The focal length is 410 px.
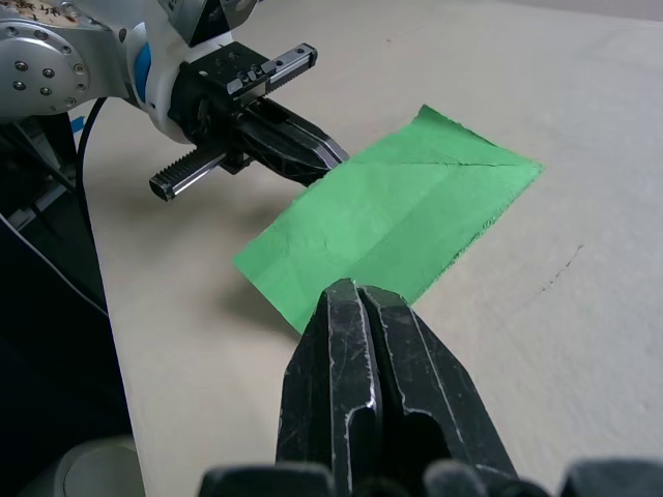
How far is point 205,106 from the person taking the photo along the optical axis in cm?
21.1

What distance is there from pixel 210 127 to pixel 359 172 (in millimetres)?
89

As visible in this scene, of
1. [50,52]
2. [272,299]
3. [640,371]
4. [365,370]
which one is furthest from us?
[50,52]

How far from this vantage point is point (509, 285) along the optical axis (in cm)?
16.9

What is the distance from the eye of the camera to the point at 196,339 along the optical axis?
0.189m

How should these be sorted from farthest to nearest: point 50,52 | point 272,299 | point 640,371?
point 50,52
point 272,299
point 640,371

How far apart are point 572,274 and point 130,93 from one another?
0.850 ft

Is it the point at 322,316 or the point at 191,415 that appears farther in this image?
the point at 191,415

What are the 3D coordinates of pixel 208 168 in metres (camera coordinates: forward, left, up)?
(0.209, 0.063, 0.040)

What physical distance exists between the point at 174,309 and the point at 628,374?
195 millimetres

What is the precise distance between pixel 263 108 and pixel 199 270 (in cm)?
9.4

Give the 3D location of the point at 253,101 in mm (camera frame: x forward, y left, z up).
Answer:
(214, 41, 76)

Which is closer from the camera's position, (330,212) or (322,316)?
(322,316)

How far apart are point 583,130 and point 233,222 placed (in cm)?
20.3

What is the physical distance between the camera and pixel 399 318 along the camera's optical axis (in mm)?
75

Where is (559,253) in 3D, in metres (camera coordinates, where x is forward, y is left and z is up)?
(0.173, -0.099, -0.003)

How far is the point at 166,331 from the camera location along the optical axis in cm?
19.9

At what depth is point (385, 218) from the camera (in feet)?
0.577

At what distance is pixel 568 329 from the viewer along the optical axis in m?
0.151

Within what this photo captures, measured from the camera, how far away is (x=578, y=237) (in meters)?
0.176

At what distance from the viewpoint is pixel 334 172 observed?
0.632 ft

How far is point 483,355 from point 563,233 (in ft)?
0.232

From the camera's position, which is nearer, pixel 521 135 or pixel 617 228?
pixel 617 228
